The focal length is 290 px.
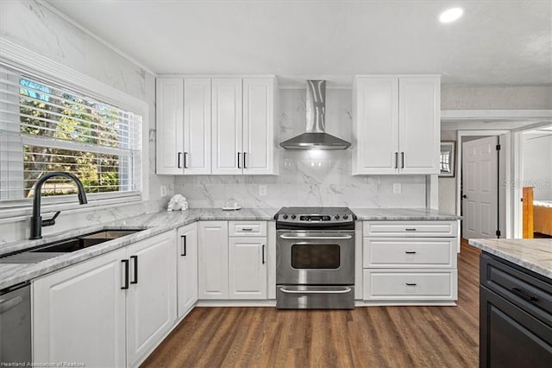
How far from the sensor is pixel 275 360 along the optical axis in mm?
2088

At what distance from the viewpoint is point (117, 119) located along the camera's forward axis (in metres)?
2.71

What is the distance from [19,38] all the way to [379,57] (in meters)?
2.71

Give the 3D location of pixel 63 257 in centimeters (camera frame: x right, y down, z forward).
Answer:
(-99, 34, 137)

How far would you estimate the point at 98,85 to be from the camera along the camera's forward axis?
236cm

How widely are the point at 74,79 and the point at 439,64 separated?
3203mm

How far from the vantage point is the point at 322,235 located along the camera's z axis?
9.46ft

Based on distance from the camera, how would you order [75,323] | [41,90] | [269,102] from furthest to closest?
[269,102], [41,90], [75,323]

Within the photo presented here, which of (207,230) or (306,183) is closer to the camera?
(207,230)

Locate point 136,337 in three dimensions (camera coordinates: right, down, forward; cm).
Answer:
(-90, 99, 189)

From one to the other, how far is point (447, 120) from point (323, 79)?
1.68 meters

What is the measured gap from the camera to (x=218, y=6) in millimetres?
1946

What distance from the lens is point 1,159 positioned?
64.9 inches

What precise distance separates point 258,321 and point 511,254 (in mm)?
2022

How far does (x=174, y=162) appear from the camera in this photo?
328cm

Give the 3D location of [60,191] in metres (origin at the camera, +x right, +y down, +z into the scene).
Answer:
(-1.51, 0.05, 2.06)

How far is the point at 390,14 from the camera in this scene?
79.7 inches

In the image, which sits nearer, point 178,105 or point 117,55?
point 117,55

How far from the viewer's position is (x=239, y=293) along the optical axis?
2.95m

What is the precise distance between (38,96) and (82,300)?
4.48 feet

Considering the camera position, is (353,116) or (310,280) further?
(353,116)

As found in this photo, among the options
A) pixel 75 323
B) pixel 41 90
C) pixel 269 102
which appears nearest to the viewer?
pixel 75 323

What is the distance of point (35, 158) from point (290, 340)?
87.5 inches
